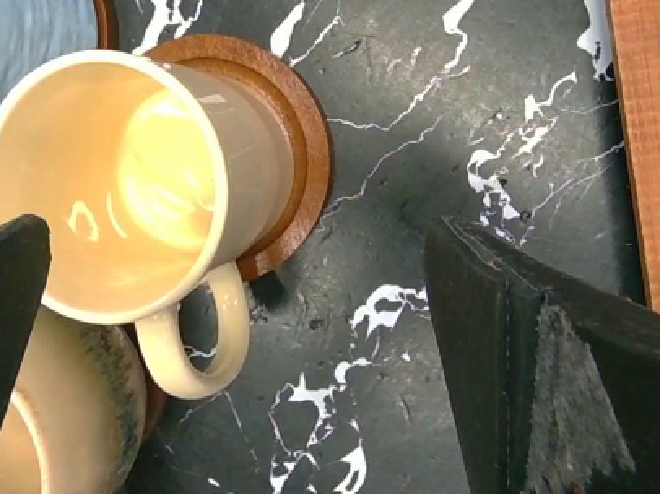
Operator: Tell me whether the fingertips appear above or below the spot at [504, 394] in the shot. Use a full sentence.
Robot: The fingertips appear above the spot at [504, 394] in the shot.
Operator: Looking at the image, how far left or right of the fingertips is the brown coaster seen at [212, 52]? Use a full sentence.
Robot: The left/right displacement of the brown coaster seen at [212, 52] relative to the tool tip is 1.4cm left.
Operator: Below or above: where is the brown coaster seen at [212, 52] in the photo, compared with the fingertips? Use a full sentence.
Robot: In the photo, the brown coaster seen at [212, 52] is above the fingertips.
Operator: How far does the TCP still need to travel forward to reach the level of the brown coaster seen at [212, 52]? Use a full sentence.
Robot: The approach depth from the fingertips to the brown coaster seen at [212, 52] is about 12.6cm.
